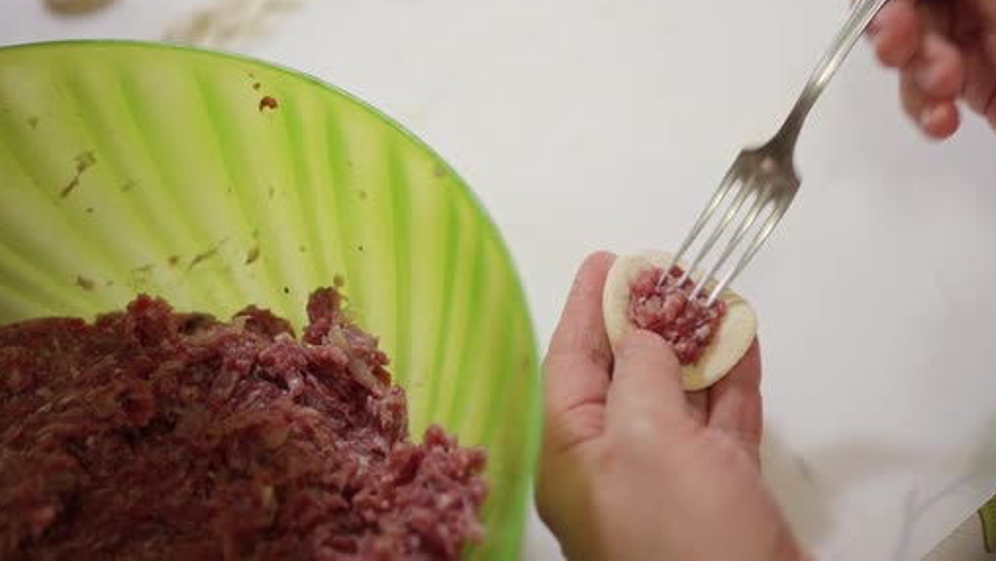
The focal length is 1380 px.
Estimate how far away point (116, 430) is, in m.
0.436
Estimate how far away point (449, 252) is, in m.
0.450
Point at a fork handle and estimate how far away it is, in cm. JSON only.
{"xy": [846, 40], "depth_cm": 50.9}
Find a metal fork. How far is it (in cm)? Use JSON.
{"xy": [779, 152], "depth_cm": 51.6}
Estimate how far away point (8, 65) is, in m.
0.464
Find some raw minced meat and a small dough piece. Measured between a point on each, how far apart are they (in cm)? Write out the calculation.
Raw minced meat: pixel (675, 312), depth ~ 49.0 cm
Small dough piece: pixel (722, 340), depth ~ 49.3 cm
Difference in the image plane ~ 2.0 cm
Depth difference = 49.3 - 49.0 = 0.3 cm
Straight-line distance = sqrt(difference in the image plane**2 + depth difference**2) = sqrt(2.0**2 + 0.3**2) = 2.0 cm
